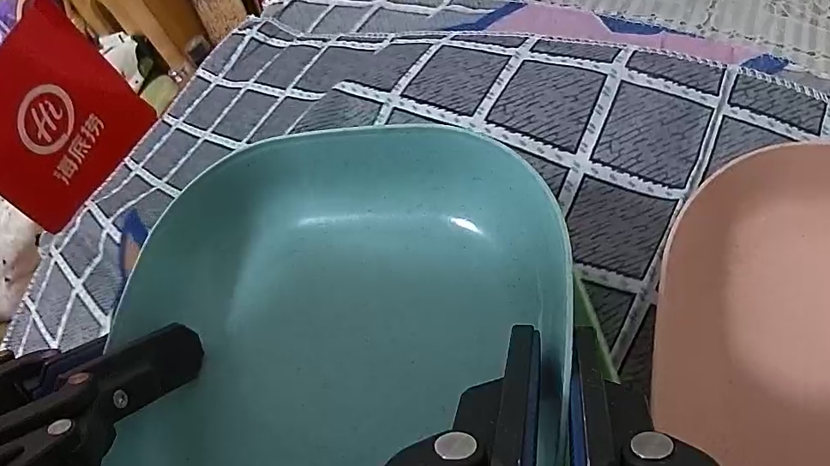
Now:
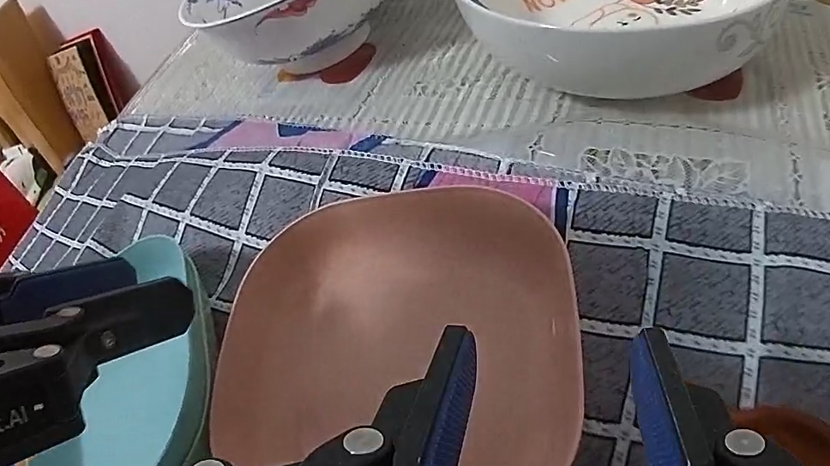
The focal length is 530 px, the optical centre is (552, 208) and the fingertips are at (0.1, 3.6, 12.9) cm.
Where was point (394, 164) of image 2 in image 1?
[819, 100]
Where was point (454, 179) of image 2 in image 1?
out of view
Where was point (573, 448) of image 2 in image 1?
out of view
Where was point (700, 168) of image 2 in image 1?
out of view
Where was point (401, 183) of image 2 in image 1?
out of view
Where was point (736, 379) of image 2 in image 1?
out of view
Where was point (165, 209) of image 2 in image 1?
[431, 108]
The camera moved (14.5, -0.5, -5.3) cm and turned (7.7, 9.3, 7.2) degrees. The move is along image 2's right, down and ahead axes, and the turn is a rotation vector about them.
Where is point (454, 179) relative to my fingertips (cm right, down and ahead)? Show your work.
Same point in image 1: out of view, so can't triangulate
Depth by eye ≈ 24.6 cm
Right of the camera = (x − centre x) × depth / focal length = (454 − 552) × 24.6 / 530 = -4.5 cm
Down from the camera = (y − centre y) × depth / focal length = (179 − 208) × 24.6 / 530 = -1.3 cm
From the fingertips = (right, down, depth) − fingertips = (-4.5, -1.3, 24.6) − (0.1, 3.6, 12.9) = (-4.6, -4.9, 11.7) cm
If I closed now, would that point be between the fingertips? no
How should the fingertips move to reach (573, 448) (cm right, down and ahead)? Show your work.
Same point in image 1: out of view, so can't triangulate
Depth by eye ≈ 14.5 cm
Right of the camera ≈ 0.6 cm
Down from the camera ≈ 7.1 cm
From the fingertips = (right, down, depth) − fingertips = (0.6, 7.1, 14.5) − (0.1, 3.6, 12.9) = (0.5, 3.5, 1.6) cm
If I closed now, would that point be between the fingertips? no
